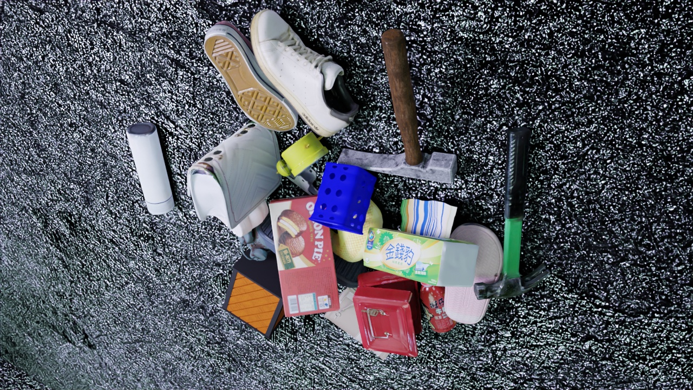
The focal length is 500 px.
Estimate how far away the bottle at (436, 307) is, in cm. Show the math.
Edge pixels: (426, 284), (442, 332)
Actual span across the line of sight: about 10.6 cm
Span in pixels = sqrt((442 - 426)^2 + (332 - 284)^2) = 51 px
Depth = focal length * actual span / span in pixels = 500 * 10.6 / 51 = 103.9 cm
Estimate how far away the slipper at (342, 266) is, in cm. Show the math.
Edge pixels: (257, 226), (357, 277)
Actual span across the line of sight: about 24.9 cm
Span in pixels = sqrt((357 - 257)^2 + (277 - 226)^2) = 112 px
Depth = focal length * actual span / span in pixels = 500 * 24.9 / 112 = 111.2 cm
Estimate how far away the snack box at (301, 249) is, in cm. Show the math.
Edge pixels: (295, 198), (312, 314)
Actual span across the line of sight: about 23.8 cm
Span in pixels = sqrt((312 - 295)^2 + (314 - 198)^2) = 117 px
Depth = focal length * actual span / span in pixels = 500 * 23.8 / 117 = 101.7 cm
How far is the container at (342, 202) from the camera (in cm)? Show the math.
Edge pixels: (351, 165), (335, 229)
Actual span across the line of sight: about 12.5 cm
Span in pixels = sqrt((351 - 335)^2 + (229 - 165)^2) = 66 px
Depth = focal length * actual span / span in pixels = 500 * 12.5 / 66 = 94.7 cm
